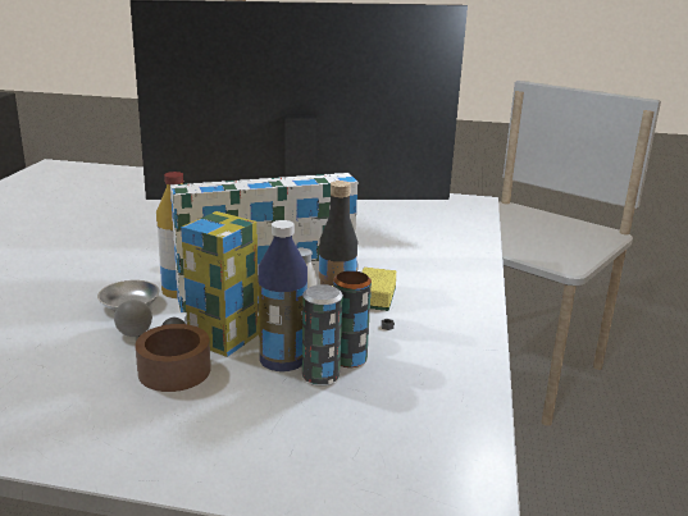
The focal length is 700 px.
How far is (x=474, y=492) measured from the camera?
0.798 m

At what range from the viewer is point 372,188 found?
132.3 centimetres

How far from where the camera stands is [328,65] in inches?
48.13

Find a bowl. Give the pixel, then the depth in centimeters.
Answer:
(126,292), 119.2 centimeters

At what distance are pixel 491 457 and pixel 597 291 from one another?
208.2 cm

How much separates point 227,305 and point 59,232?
626mm

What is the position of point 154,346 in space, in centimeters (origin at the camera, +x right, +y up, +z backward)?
(-27.1, -12.7, -100.1)

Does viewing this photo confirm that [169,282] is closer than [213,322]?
No

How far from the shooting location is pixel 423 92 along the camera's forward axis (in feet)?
4.123

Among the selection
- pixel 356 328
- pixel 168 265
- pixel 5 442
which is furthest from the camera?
pixel 168 265

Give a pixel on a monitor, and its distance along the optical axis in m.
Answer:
(299, 92), 1.237 m

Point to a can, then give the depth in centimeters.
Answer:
(322,334), 93.6 centimeters

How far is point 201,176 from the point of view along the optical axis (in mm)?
1284

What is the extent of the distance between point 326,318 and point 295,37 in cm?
53.6

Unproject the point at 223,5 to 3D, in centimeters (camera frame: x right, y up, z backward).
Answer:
(-20.3, 42.4, -116.6)

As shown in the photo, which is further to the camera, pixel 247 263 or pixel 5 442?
pixel 247 263

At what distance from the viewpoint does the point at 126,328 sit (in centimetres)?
104.6

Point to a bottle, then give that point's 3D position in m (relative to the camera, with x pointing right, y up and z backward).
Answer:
[281, 301], at (-0.086, -0.059, -0.957)

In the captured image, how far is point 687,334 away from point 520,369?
682 mm

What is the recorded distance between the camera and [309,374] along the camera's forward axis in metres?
0.967

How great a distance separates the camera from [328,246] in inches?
42.15
